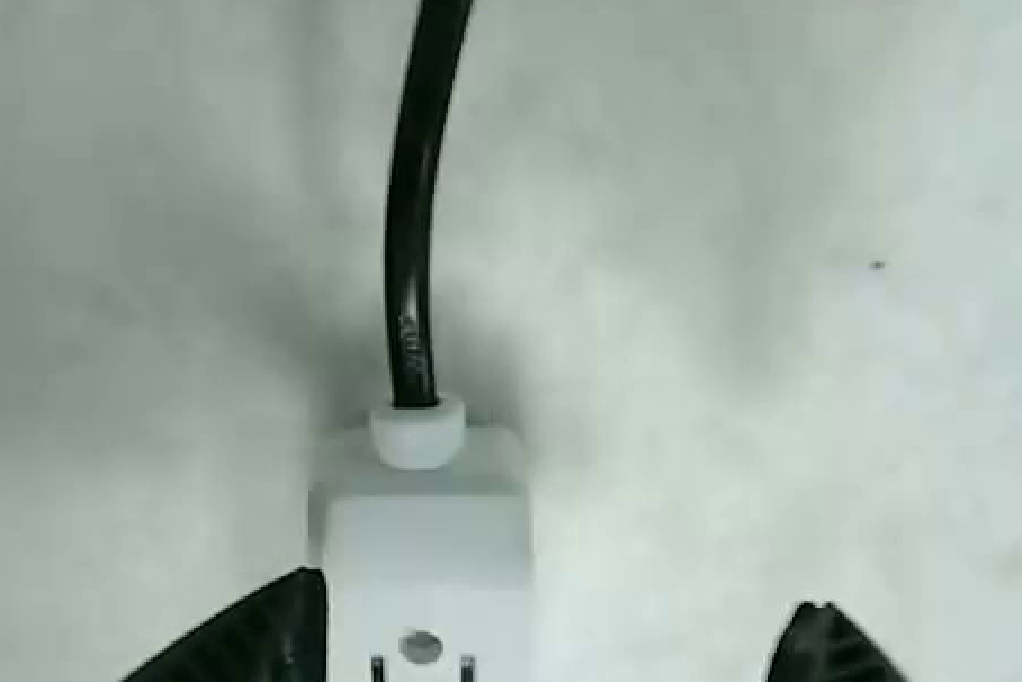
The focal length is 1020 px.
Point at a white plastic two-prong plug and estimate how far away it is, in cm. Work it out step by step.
Pixel: (417, 494)
Opposite edges: (327, 591), (532, 577)
Size in pixels = sqrt((532 - 327)^2 + (591 - 577)^2) = 205 px
Physical size ≈ 2.6 cm
Depth = focal length * physical size / size in pixels = 1020 * 2.6 / 205 = 12.9 cm
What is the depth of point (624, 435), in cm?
15.0
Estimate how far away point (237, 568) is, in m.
0.16
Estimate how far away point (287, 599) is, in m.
0.12
